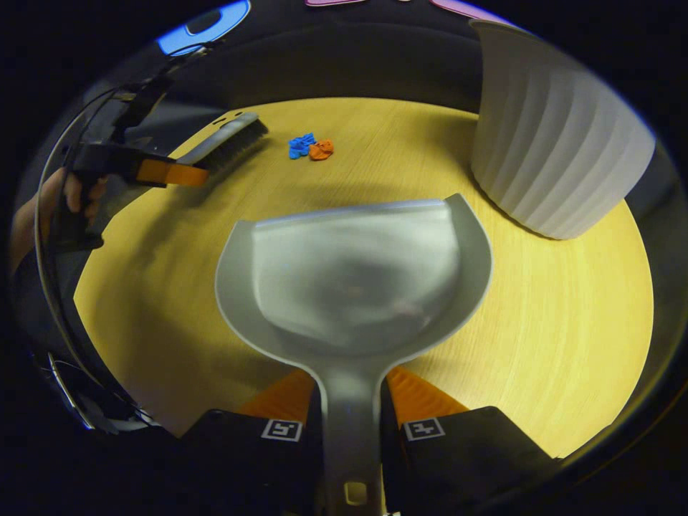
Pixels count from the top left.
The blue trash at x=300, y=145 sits 26.6 cm from the camera.
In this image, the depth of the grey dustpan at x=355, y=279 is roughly 17.0 cm.
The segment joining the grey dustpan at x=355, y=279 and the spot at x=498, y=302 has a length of 12.2 cm.
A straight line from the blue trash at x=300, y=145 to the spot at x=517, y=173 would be 25.6 cm long.
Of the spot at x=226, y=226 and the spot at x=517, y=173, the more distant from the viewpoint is the spot at x=226, y=226.
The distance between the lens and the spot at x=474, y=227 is 14.6 cm.
